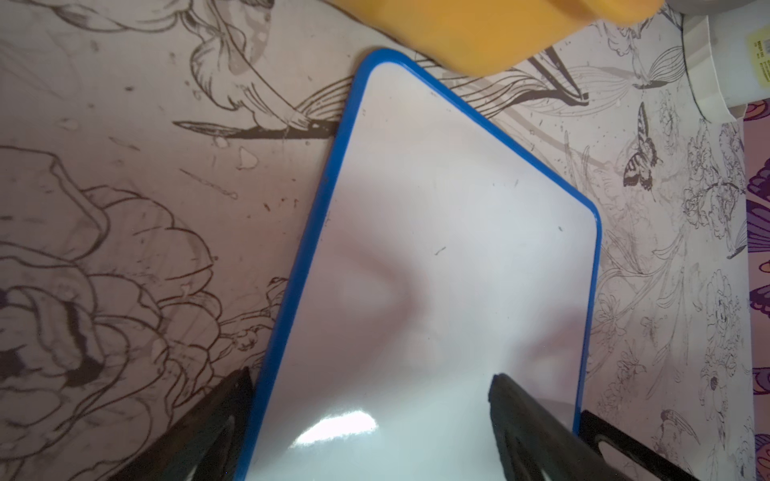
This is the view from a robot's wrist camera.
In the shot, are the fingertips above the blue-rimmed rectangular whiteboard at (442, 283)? No.
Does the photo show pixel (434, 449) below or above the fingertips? Below.
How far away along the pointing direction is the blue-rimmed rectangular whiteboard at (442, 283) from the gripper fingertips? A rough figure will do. 49 millimeters.
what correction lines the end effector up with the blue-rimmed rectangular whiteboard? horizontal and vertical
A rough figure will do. Right: 35 millimeters, up: 6 millimeters.
